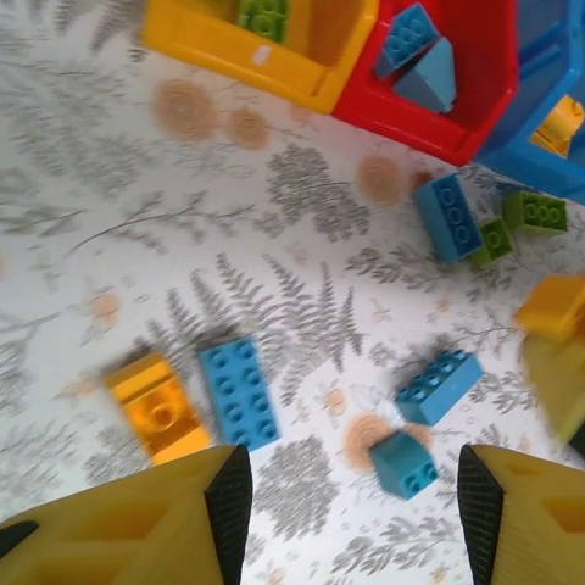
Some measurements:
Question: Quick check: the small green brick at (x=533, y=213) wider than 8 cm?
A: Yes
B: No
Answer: B

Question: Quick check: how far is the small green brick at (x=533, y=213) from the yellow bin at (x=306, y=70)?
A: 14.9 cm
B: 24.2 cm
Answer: B

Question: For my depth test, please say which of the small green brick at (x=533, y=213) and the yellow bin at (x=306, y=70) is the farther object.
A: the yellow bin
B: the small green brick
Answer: B

